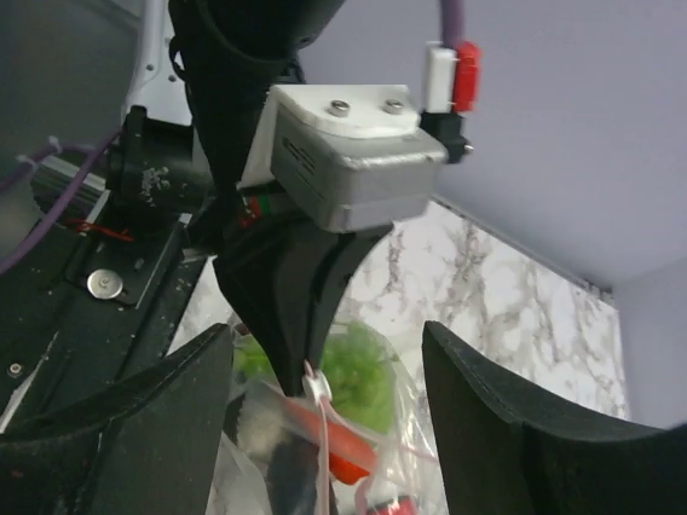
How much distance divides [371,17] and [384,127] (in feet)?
1.631

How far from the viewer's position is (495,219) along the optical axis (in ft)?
2.665

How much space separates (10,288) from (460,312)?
20.53 inches

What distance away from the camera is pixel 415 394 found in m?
0.570

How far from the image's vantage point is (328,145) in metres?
0.130

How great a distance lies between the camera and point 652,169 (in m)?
0.661

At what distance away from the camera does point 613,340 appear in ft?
2.679

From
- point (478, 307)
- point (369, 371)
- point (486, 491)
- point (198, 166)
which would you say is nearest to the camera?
point (486, 491)

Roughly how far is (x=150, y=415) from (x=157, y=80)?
362mm

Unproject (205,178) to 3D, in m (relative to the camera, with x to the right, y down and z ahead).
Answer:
(-0.115, -0.065, 0.396)

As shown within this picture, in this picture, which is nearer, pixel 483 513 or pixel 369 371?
pixel 483 513

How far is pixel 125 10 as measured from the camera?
0.588 meters

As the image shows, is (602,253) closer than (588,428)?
No

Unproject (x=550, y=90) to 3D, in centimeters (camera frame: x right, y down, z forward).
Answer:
(26.0, -20.9, 59.4)

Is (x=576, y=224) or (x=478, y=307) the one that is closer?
(x=478, y=307)

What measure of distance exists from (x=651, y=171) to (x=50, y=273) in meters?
0.752

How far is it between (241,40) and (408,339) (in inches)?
18.39

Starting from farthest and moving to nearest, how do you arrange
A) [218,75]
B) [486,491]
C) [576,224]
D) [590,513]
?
[576,224] → [218,75] → [486,491] → [590,513]

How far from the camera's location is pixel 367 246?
8.23 inches

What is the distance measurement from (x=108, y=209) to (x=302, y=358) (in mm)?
321

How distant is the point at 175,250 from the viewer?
503 millimetres

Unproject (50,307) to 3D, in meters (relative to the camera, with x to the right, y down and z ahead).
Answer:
(-0.261, 0.045, 0.419)

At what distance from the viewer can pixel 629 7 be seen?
498 mm
